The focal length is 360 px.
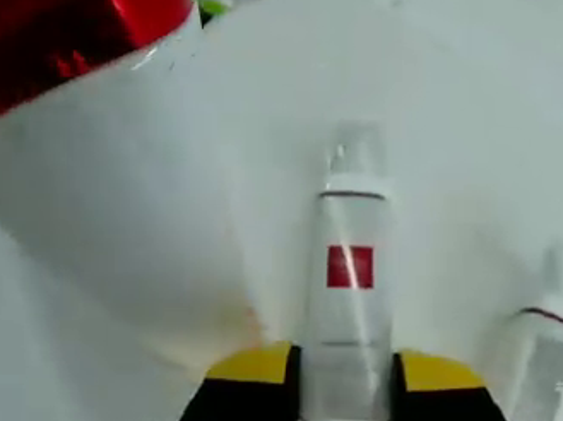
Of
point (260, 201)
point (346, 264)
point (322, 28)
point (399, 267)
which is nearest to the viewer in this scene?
point (346, 264)

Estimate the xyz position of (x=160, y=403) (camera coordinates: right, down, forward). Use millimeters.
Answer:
(-48, 71, 117)

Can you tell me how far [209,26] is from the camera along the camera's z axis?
0.829 feet

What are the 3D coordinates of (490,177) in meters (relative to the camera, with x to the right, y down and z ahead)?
(0.109, -0.017, 0.168)

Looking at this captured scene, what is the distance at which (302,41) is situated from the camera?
238 mm

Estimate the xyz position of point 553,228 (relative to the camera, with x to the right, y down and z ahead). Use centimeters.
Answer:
(13.8, 1.2, 14.9)

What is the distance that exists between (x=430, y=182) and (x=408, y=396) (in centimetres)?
11.6

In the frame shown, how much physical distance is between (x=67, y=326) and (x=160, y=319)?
46 millimetres

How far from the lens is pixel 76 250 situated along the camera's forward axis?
0.496 ft

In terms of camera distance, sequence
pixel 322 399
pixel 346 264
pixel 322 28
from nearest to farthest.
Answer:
pixel 322 399
pixel 346 264
pixel 322 28

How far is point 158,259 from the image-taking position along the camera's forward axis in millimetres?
148

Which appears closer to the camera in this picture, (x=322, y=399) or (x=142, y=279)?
(x=322, y=399)

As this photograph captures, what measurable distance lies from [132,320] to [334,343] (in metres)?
0.08

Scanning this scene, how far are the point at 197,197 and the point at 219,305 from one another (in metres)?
0.05

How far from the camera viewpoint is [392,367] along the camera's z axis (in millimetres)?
100

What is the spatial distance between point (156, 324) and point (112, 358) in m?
0.03

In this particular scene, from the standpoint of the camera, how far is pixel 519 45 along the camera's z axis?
9.86 inches

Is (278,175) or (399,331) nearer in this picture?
(399,331)

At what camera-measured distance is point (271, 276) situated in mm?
144

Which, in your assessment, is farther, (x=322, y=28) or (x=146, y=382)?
(x=322, y=28)

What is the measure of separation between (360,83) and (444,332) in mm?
154

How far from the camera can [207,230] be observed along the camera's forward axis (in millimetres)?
156

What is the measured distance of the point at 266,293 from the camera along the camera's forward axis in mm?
140
